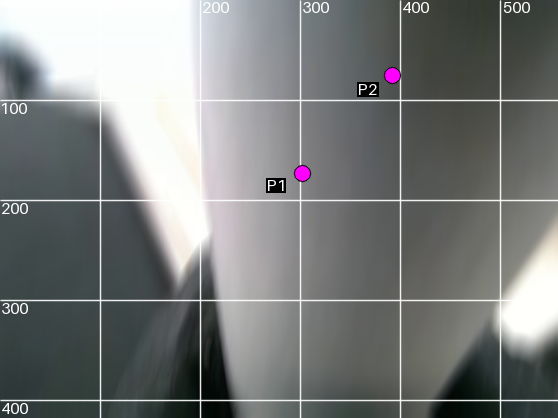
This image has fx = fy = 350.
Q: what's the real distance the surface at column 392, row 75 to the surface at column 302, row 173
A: About 1.6 centimetres.
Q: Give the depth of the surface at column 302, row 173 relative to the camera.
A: About 4.8 centimetres.
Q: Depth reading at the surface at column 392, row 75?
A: About 4.1 centimetres.
